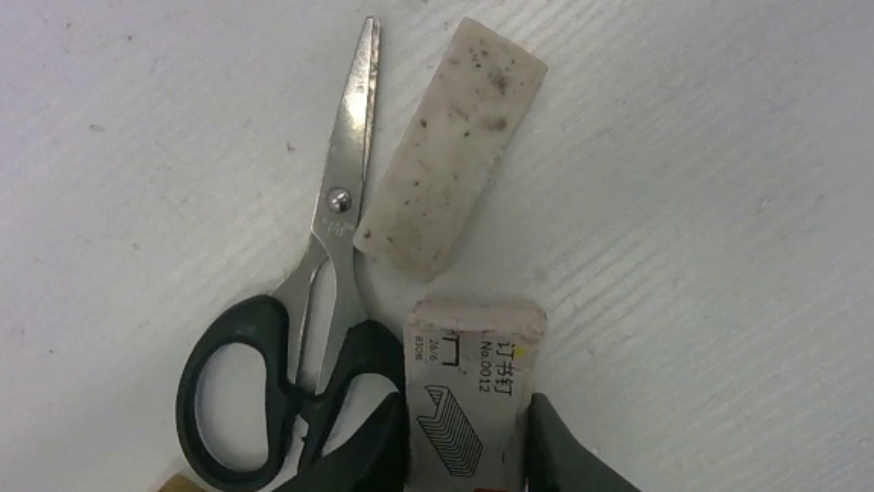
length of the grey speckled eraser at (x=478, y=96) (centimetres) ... 5
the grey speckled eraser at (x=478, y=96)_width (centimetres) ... 2
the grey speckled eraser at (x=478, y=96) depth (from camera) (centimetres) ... 13
